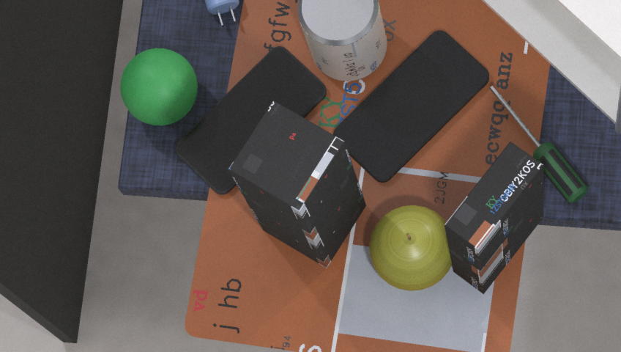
Question: Estimate the camera's range to the box at pixel <496, 217>. Use metres.
Answer: 1.60

Question: Is the spot at pixel <125, 243> in excess of 1 m from the lens? (Y/N)
Answer: Y

Question: Compared to the spot at pixel <581, 85>, how much farther from the lens is the spot at pixel <20, 130>, in metres?
Answer: 0.56

Question: What is the distance between the phone at pixel <244, 112> and the spot at pixel <531, 191>, measured point to point, in metres?
Answer: 0.33

Question: Compute the depth of the ball at pixel <159, 86> in camera coordinates. Use metres.
Answer: 1.78

Question: Give the depth of the phone at pixel <244, 112> relative to the camera. Use metres.
Answer: 1.83

